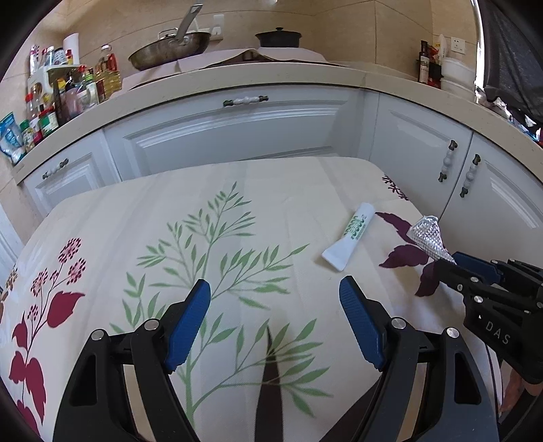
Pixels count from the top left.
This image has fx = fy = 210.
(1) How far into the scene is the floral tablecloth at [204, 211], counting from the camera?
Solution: The depth is 244 millimeters.
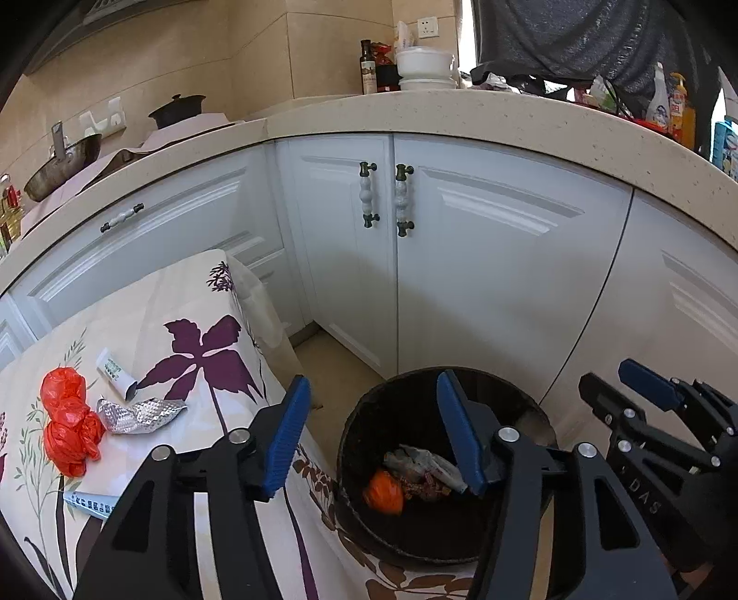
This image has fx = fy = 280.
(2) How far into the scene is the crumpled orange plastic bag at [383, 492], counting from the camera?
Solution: The depth is 337 millimeters.
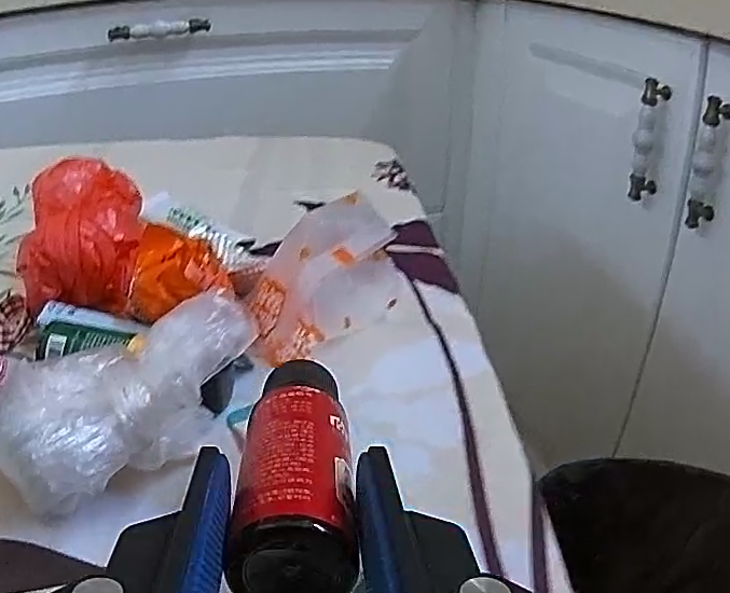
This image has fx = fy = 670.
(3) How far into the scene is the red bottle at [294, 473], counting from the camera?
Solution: The depth is 114 millimeters.
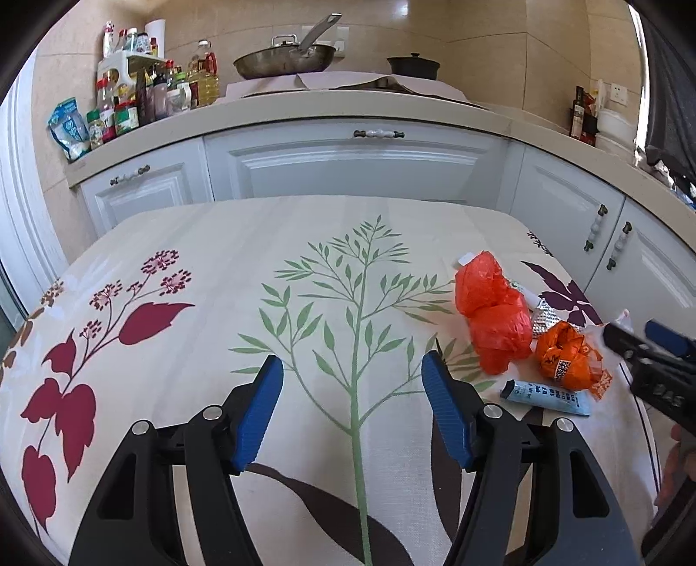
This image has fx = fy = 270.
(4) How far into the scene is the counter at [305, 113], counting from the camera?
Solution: The depth is 460 millimeters.
